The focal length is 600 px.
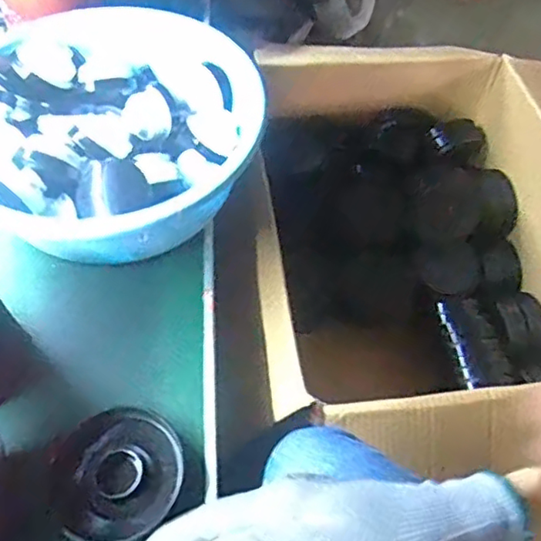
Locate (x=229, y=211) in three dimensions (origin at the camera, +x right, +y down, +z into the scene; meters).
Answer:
(-0.051, -0.076, 0.754)

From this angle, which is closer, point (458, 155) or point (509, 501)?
point (509, 501)

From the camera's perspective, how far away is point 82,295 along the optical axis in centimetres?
67.8

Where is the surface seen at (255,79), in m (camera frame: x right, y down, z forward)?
(-0.018, -0.237, 0.727)

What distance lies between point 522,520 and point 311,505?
3.97 inches

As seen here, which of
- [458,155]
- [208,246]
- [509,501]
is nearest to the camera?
[509,501]

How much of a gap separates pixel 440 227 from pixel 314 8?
0.65m

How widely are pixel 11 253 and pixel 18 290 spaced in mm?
42

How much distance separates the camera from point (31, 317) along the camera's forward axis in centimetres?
66.4

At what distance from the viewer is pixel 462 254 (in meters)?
1.09

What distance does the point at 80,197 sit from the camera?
660 millimetres

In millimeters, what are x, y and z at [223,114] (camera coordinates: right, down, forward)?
(-59, -199, 749)

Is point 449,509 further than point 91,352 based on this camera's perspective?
No

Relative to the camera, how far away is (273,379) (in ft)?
2.33

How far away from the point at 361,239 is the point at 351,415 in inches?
21.05

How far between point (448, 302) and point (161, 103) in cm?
57.9

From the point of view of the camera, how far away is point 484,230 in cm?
108.0

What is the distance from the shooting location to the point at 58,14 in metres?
0.80

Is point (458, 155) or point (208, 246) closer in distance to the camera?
point (208, 246)

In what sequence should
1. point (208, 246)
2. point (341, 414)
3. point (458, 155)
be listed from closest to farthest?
point (341, 414) < point (208, 246) < point (458, 155)

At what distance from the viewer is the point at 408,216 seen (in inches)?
43.82

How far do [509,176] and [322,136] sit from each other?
1.134 feet

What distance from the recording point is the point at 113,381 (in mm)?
662
